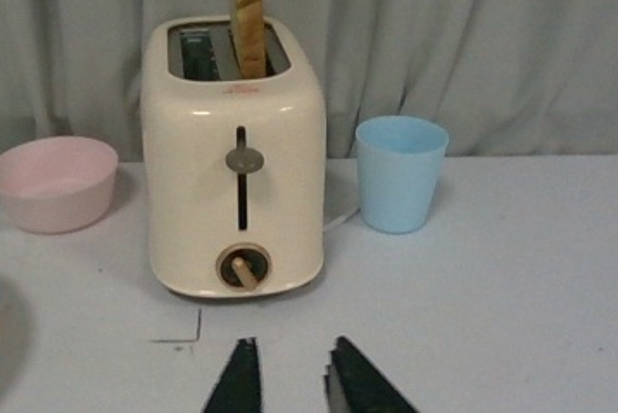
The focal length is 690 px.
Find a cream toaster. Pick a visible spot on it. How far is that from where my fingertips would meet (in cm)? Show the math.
Where the fingertips would meet: at (261, 353), depth ≈ 10.0 cm
Cream toaster: at (232, 146), depth ≈ 44.4 cm
Ahead = object depth − fingertip depth = 44.4 − 10.0 = 34.4 cm
Right of the fingertips ≈ 0.8 cm
Down from the fingertips ≈ -5.6 cm
Distance = √(ahead² + right² + down²) = √(34.4² + 0.8² + (-5.6)²) = 34.9 cm
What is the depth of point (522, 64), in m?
0.652
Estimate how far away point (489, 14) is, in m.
0.619
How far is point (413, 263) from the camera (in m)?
0.562
